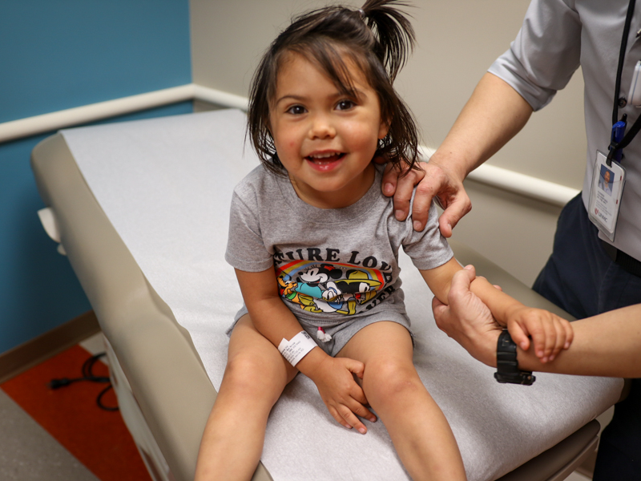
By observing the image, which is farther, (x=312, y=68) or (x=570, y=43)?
(x=570, y=43)

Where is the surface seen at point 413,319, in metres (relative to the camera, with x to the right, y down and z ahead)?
(0.18, 0.16, 1.05)

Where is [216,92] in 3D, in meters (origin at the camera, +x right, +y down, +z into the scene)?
(-0.39, -0.55, 1.96)

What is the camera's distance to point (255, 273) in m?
0.84

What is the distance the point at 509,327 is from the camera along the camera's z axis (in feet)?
2.26

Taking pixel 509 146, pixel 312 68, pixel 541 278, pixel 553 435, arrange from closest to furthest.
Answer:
pixel 312 68
pixel 553 435
pixel 541 278
pixel 509 146

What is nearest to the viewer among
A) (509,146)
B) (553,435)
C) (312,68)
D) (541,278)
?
(312,68)

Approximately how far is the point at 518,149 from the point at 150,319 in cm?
100

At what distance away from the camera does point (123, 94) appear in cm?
179

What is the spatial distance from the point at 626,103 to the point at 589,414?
1.61 feet

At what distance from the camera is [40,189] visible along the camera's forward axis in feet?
4.35

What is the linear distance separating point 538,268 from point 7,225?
5.01 ft

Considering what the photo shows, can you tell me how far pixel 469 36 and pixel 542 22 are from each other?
454 millimetres

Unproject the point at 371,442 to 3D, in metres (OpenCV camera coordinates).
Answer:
(0.07, 0.29, 0.77)

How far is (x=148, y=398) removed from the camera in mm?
818

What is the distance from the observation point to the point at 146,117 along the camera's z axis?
1.89 m

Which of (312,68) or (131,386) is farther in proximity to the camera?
(131,386)

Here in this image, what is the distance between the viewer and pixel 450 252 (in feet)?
2.76

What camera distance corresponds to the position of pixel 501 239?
58.9 inches

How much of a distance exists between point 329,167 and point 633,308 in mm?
418

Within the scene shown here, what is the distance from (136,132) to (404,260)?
2.88 feet

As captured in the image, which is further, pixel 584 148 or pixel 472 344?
pixel 584 148

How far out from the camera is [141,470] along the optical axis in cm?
139
